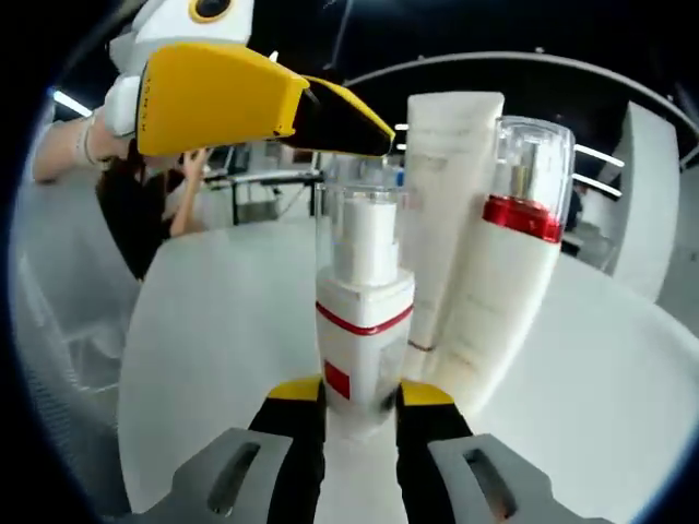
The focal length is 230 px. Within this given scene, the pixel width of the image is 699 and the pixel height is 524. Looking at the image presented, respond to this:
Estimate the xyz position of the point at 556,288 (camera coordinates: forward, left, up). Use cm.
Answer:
(33.5, -37.8, -2.9)

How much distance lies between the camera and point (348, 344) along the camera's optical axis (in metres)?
0.073

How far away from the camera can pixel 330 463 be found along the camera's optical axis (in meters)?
0.091

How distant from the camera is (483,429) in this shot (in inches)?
4.29

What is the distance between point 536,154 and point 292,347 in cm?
19.9

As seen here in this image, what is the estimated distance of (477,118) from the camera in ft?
0.288

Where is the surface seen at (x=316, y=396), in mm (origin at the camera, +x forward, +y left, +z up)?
(82, 18, -49)

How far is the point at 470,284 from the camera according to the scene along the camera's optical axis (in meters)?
0.097

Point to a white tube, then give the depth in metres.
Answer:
(453, 218), 0.108 metres

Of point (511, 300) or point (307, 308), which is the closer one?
point (511, 300)

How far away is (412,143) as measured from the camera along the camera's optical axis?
0.118 meters

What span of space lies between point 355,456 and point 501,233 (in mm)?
130

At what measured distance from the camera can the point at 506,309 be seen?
84mm

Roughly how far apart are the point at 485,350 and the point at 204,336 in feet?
0.682

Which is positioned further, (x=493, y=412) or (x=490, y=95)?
(x=493, y=412)

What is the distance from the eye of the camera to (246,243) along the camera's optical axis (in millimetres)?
400

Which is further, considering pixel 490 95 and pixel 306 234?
pixel 306 234

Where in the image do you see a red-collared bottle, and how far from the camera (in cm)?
(513, 262), 7.8 cm

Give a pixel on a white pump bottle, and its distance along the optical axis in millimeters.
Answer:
(366,318), 68 millimeters

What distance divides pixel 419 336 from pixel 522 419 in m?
0.104

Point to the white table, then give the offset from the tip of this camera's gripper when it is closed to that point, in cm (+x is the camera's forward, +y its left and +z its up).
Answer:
(208, 328), offset (4.7, 15.2, 0.6)
